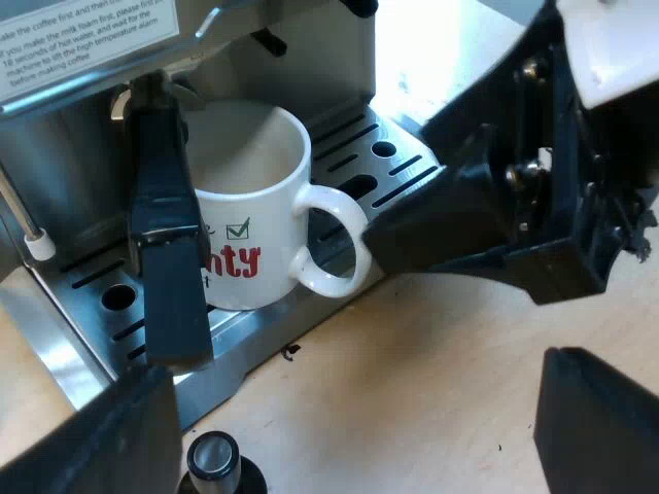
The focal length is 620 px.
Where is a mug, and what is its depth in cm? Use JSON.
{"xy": [247, 196], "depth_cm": 30.1}
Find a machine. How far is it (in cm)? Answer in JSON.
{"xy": [309, 57], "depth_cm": 44.0}
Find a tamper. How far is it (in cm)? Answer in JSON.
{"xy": [213, 457], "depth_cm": 29.8}
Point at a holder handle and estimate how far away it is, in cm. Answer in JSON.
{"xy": [165, 247], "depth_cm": 21.7}
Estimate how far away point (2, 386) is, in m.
0.389
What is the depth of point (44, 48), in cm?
19.5
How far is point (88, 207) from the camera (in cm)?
38.0
